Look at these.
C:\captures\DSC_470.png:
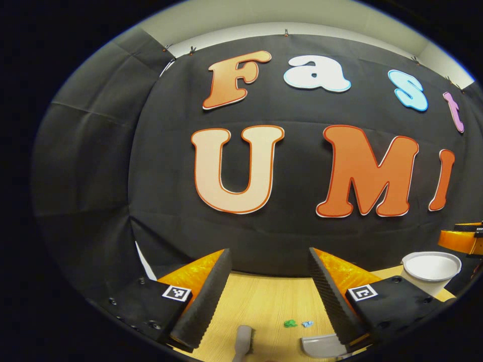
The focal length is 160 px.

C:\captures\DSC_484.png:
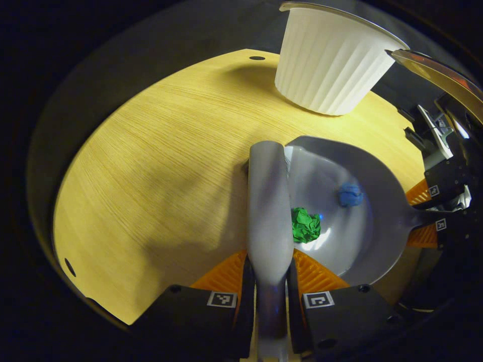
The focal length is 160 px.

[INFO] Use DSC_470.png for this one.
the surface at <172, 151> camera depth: 556 mm
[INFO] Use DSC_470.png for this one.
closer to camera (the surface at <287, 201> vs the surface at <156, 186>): the surface at <287, 201>
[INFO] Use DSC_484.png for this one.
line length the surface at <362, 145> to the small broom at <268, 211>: 282 mm
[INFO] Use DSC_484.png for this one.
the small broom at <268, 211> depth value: 127 mm
